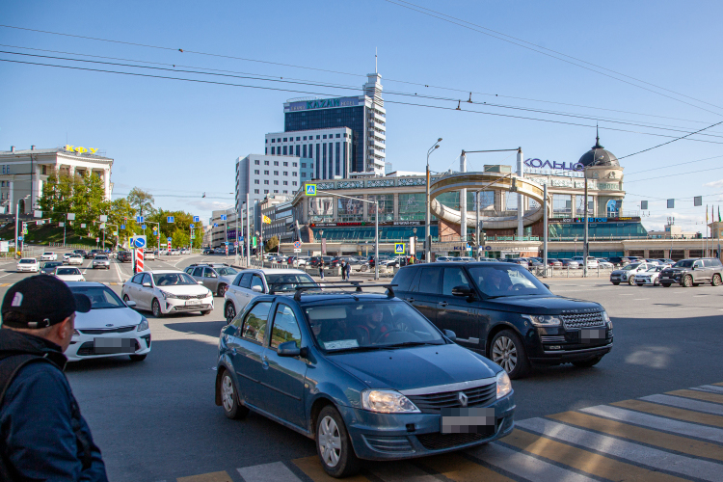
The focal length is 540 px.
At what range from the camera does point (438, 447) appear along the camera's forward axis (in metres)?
4.51

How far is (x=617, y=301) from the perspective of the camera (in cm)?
2333

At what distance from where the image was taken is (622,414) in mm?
6578

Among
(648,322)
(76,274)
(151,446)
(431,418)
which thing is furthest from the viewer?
(76,274)

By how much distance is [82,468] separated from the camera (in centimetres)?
210

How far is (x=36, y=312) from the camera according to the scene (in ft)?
7.05

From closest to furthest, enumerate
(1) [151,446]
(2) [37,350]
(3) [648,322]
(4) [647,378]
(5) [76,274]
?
1. (2) [37,350]
2. (1) [151,446]
3. (4) [647,378]
4. (3) [648,322]
5. (5) [76,274]

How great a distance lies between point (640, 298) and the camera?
24.9 metres

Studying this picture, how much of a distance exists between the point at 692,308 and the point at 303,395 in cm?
1937

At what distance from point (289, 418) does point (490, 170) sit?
71.7 meters

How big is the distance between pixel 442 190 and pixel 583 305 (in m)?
58.8

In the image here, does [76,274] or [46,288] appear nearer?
[46,288]

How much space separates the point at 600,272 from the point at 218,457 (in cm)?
5538

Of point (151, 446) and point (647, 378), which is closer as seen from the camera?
point (151, 446)

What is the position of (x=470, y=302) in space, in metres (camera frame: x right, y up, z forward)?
(1.90, -1.07, 9.33)

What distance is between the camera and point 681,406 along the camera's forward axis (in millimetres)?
6910

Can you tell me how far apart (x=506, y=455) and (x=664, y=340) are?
9.12 meters

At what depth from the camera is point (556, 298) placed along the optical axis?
30.4ft

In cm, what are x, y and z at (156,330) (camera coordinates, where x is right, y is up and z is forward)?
(-575, -250, 1505)

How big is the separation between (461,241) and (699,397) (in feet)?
219

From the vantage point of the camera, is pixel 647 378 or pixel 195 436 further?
pixel 647 378

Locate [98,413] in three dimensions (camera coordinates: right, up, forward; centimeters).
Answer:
(-335, -220, 684)

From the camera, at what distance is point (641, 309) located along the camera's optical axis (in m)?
19.5
